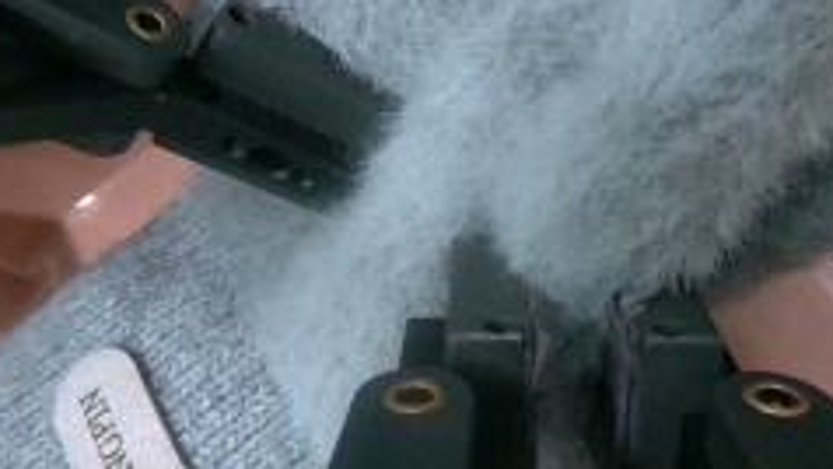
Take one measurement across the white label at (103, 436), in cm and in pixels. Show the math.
Real size: about 1.4 cm
Endpoints: (66, 452), (160, 414)
Size in the image = sqrt((160 - 66)^2 + (452 - 414)^2) = 101 px
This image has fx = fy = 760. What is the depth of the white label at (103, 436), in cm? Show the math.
Depth = focal length * real size / size in the image = 760 * 1.4 / 101 = 10.5 cm
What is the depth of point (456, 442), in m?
0.064
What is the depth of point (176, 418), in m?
0.109
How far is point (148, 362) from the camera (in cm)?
11.7
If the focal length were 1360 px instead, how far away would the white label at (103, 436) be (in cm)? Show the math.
Depth = focal length * real size / size in the image = 1360 * 1.4 / 101 = 18.9 cm
